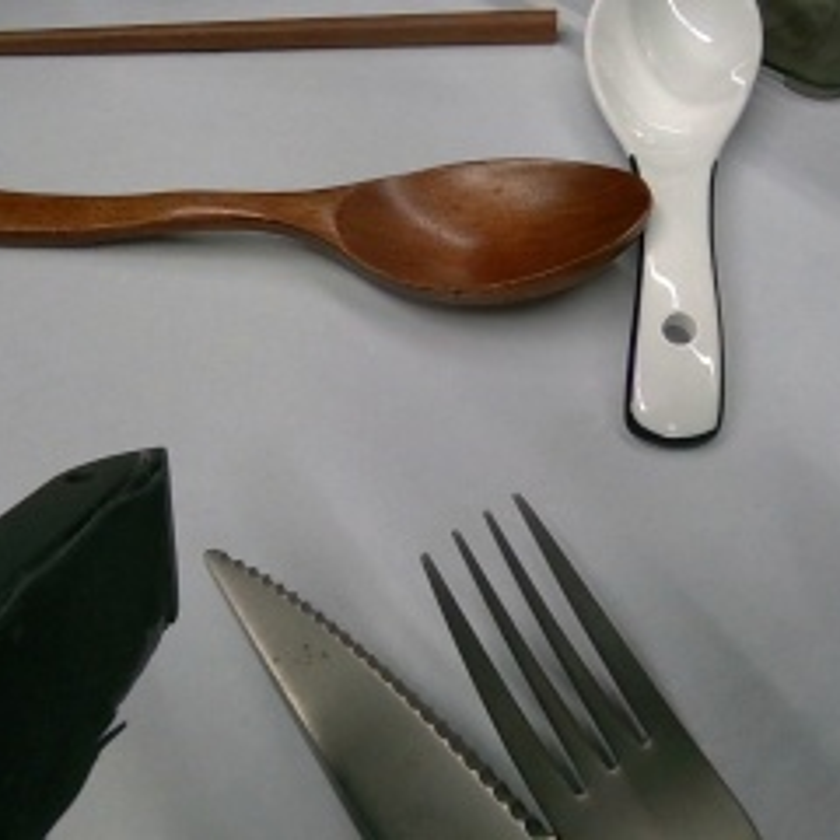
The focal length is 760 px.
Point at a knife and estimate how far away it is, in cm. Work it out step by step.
Position in the image: (418, 792)
Opposite edges: (316, 753), (395, 678)
Apparent size = √((395 − 316)² + (753 − 678)²) = 109 px
Physical size ≈ 1.5 cm
Distance = focal length × physical size / apparent size = 760 × 1.5 / 109 = 10.5 cm
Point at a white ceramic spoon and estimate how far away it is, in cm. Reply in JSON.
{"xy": [673, 47], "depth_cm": 18.8}
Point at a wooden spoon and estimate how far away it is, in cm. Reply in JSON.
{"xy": [477, 236], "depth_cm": 15.4}
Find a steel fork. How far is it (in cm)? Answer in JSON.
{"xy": [642, 789], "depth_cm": 10.5}
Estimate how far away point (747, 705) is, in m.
0.111
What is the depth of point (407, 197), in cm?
16.1
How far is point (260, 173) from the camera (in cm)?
19.1
